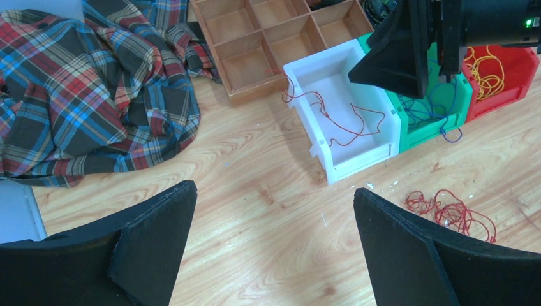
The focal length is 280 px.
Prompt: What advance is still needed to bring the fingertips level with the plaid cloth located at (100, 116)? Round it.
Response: roughly 21 centimetres

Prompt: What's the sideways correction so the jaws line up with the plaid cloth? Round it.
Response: 25 centimetres left

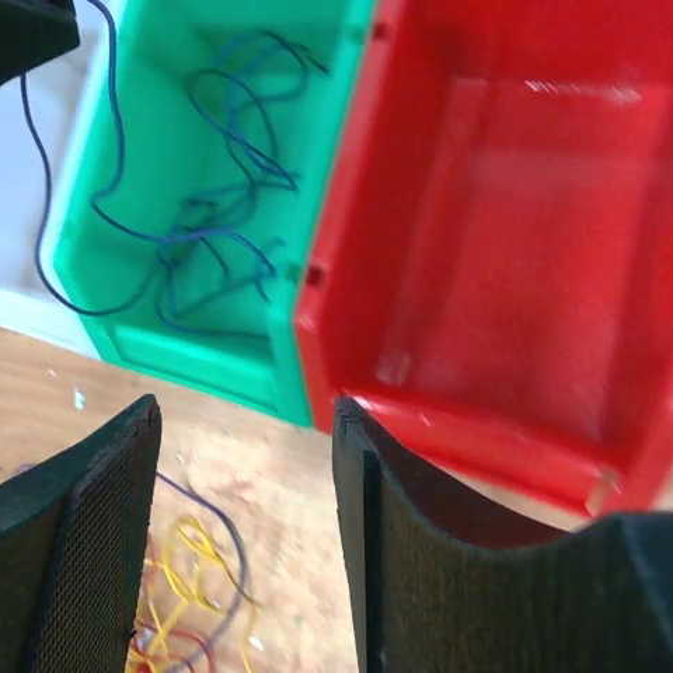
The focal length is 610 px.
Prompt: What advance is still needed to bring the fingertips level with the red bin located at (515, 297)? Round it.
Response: roughly 9 centimetres

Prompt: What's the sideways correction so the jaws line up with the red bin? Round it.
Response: 11 centimetres right

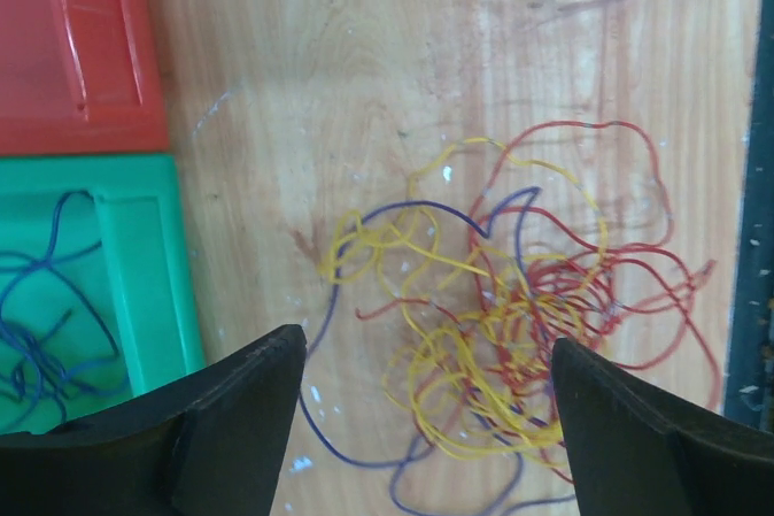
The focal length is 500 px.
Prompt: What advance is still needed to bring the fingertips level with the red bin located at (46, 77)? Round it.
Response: roughly 11 centimetres

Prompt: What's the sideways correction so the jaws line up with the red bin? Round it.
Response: 16 centimetres left

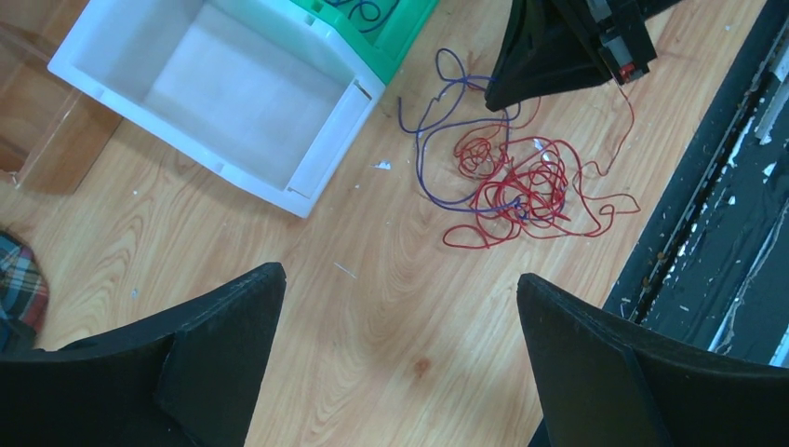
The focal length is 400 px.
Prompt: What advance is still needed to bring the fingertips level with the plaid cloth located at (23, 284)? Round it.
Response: roughly 8 centimetres

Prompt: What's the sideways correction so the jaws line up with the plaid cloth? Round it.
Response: 30 centimetres left

